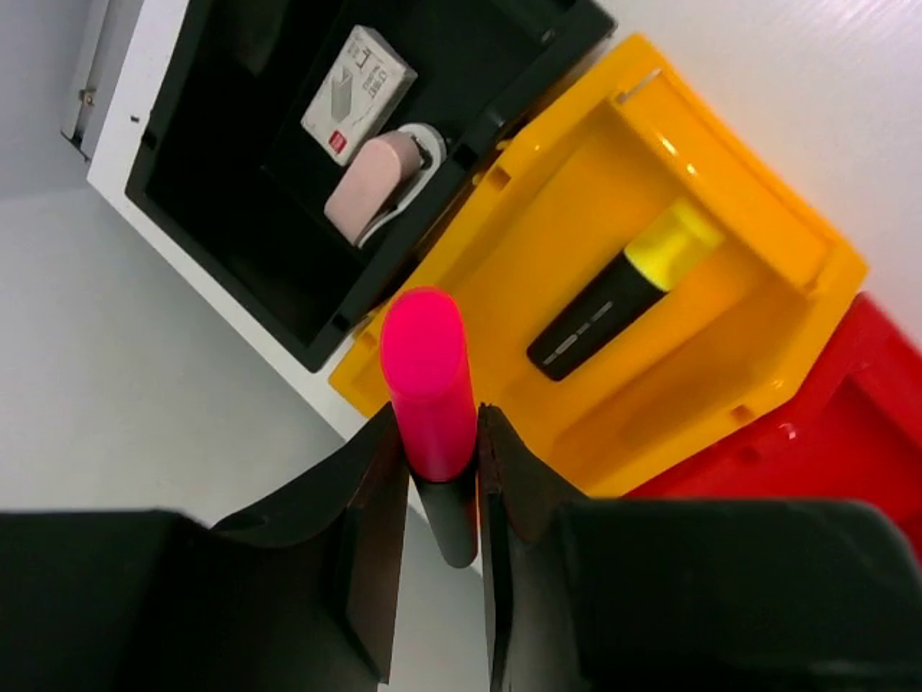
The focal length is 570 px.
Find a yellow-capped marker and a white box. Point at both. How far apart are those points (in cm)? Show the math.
Yellow-capped marker: at (620, 296), depth ≈ 24.8 cm
White box: at (357, 95), depth ≈ 25.3 cm
Offset across the image ≈ 14.8 cm
Depth offset = 25.3 - 24.8 = 0.5 cm
Total distance = √(offset across the image² + depth offset²) = √(14.8² + 0.5²) = 14.8 cm
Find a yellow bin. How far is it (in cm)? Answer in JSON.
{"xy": [721, 339], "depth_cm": 23.5}
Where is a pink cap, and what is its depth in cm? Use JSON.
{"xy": [427, 372], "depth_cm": 9.1}
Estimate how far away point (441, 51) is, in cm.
24.9
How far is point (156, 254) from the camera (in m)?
0.457
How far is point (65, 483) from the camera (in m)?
0.332
